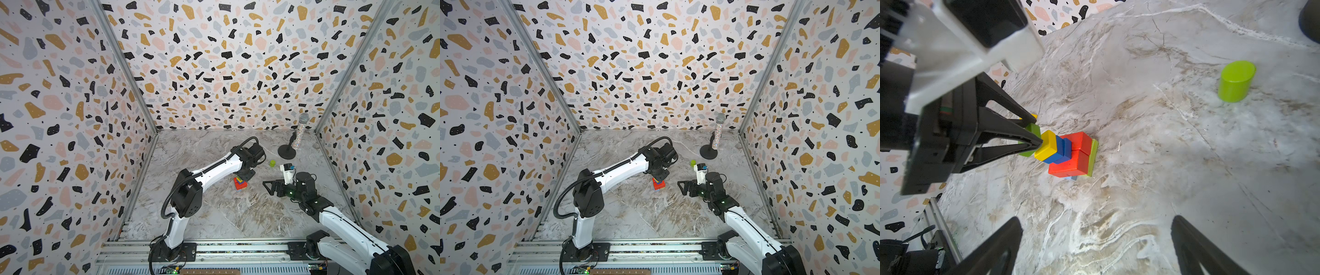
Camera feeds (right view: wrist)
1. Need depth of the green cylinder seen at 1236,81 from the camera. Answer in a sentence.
The scene depth at the green cylinder seen at 1236,81 is 170 mm.
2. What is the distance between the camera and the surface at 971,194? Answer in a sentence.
From the viewpoint of this photo, the surface at 971,194 is 441 mm away.
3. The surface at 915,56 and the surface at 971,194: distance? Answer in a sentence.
As the crow flies, the surface at 915,56 to the surface at 971,194 is 477 mm.
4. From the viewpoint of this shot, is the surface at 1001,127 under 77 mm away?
no
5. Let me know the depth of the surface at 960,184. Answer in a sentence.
The distance between the lens and the surface at 960,184 is 503 mm.
